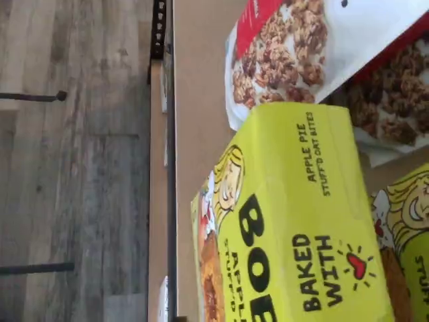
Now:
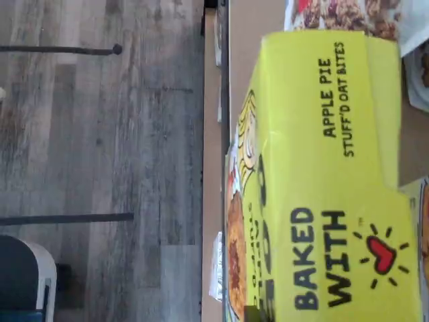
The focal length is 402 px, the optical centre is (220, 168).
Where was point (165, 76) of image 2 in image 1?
[111, 122]
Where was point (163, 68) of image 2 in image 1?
[108, 115]
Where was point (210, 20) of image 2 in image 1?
[156, 70]
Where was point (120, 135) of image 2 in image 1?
[62, 181]
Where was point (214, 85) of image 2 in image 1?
[160, 131]
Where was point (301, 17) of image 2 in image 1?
[240, 63]
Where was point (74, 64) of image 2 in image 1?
[16, 109]
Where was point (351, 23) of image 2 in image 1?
[283, 67]
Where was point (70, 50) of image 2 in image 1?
[12, 96]
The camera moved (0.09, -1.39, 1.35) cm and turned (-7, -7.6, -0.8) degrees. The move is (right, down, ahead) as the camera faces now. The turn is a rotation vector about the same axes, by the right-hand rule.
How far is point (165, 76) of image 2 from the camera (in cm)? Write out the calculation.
Same point in image 1: (111, 122)
Lens distortion: small
With the camera's turn undone = (111, 122) rotated by (7, 7.6, 0.8) degrees = (166, 72)
Disparity in y = 72 − 76 = -4 px, too small to triangulate
Depth by eye ≈ 113.2 cm
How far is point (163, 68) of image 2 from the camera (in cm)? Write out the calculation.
Same point in image 1: (108, 115)
Lens distortion: small
With the camera's turn undone = (108, 115) rotated by (7, 7.6, 0.8) degrees = (163, 65)
Disparity in y = 65 − 68 = -3 px, too small to triangulate
Depth by eye ≈ 113.8 cm
